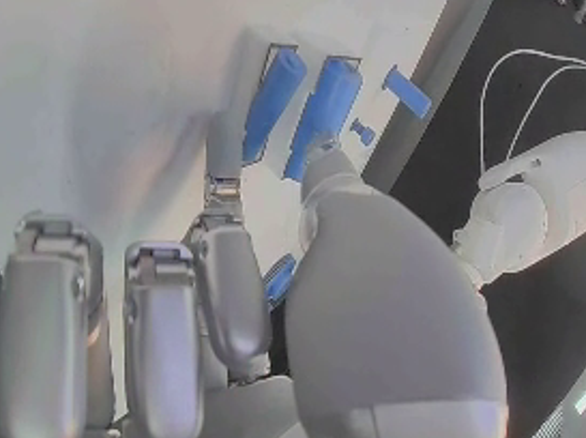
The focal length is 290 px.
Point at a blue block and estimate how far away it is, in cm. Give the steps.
Position in the image: (325, 114)
Edge pixels: (304, 113), (339, 129)
Size in pixels = √((339 - 304)² + (129 - 113)²) = 38 px
Actual size ≈ 2.1 cm
Depth = focal length · actual size / size in pixels = 290 · 2.1 / 38 = 16.0 cm
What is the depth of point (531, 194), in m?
0.260
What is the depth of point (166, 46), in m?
0.092
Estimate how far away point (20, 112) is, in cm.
6.6
